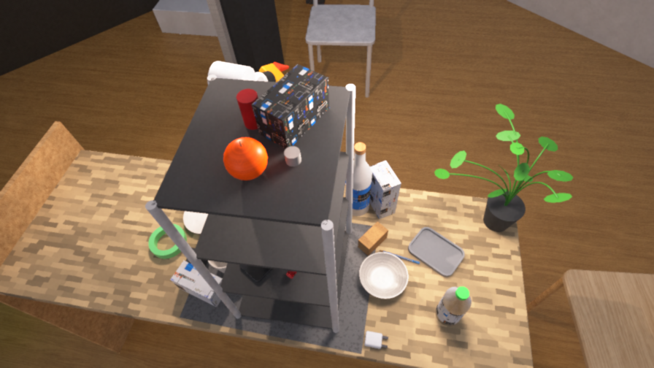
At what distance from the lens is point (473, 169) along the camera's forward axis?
2.38 m

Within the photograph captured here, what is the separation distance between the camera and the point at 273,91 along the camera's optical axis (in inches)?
24.74

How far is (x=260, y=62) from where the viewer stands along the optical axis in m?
2.48

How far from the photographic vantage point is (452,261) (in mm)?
1144

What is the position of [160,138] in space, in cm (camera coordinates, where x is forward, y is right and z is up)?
(263.3, -113.7, 31.1)

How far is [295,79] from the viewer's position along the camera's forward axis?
643mm

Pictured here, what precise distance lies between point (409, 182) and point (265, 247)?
1.71 m

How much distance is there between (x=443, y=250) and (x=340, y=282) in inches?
12.90

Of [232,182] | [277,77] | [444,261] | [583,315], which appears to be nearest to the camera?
[232,182]

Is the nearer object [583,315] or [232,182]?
[232,182]

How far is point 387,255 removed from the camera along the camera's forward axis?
1137mm

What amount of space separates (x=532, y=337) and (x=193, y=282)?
1.59 metres

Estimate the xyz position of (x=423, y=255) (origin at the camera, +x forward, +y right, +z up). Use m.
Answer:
(1.158, 0.290, -0.213)

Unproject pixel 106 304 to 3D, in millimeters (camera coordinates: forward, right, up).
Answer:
(1116, -638, -347)

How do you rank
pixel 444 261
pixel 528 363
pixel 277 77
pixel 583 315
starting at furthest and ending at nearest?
pixel 583 315 > pixel 277 77 > pixel 444 261 > pixel 528 363

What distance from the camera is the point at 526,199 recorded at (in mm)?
2240

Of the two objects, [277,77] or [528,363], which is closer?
[528,363]

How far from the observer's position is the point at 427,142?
2.51 meters

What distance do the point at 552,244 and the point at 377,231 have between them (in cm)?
141.1

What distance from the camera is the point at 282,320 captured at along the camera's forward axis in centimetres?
106.1

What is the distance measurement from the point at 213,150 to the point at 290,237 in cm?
23.3

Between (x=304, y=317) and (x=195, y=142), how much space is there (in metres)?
0.61

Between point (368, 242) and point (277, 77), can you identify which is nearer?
point (368, 242)
